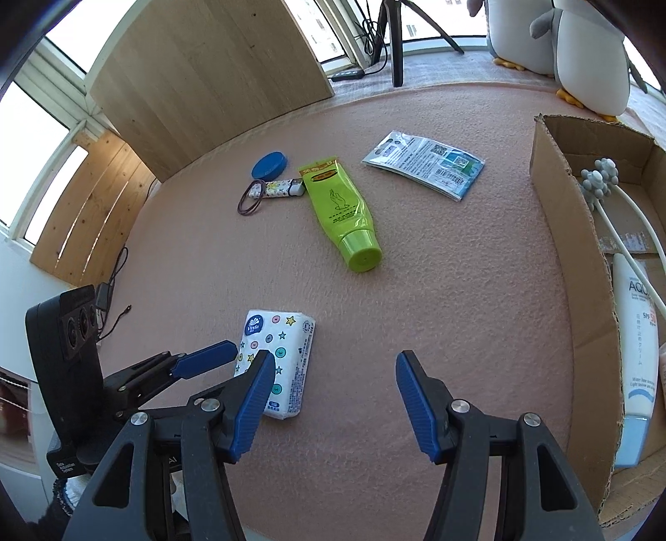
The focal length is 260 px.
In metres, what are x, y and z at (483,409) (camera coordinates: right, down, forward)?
(0.092, 0.074, 0.126)

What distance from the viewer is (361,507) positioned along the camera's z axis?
129mm

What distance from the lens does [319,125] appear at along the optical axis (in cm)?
31.3

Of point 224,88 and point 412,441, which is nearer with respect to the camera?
point 412,441

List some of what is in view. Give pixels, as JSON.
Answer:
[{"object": "white tube", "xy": [637, 346]}]

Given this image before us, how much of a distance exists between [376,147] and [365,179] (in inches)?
1.71

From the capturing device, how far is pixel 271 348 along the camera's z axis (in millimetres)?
173

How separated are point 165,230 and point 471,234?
497 millimetres

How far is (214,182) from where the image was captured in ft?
1.257

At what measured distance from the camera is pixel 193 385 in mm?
232

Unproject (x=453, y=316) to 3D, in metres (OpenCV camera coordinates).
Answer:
(0.079, 0.018, 0.156)

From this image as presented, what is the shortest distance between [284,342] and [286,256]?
0.095m

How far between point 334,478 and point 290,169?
0.322 meters

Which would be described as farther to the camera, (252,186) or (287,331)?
(252,186)

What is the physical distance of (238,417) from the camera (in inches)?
2.76

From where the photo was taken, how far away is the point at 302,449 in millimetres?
163

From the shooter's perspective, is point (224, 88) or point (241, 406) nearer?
point (241, 406)

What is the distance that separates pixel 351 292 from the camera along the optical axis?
0.639 feet
